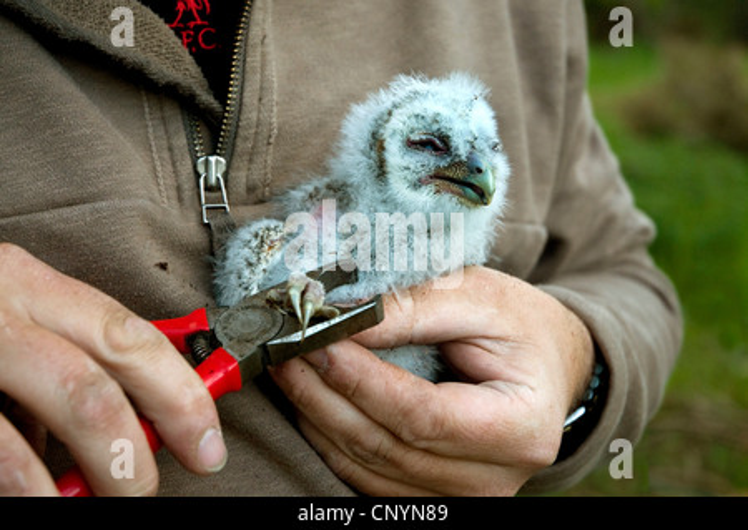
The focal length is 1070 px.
<question>How wide is the owl chick from the gripper's point of view? Say it as you would aloud.</question>
<answer>four inches</answer>
<question>Which has the larger depth value, the red handled pliers or the black wristband?</question>
<answer>the black wristband</answer>
<question>I'd like the distance from the camera to the owl chick. Say it as you would aloud.</question>
<answer>eighteen inches</answer>
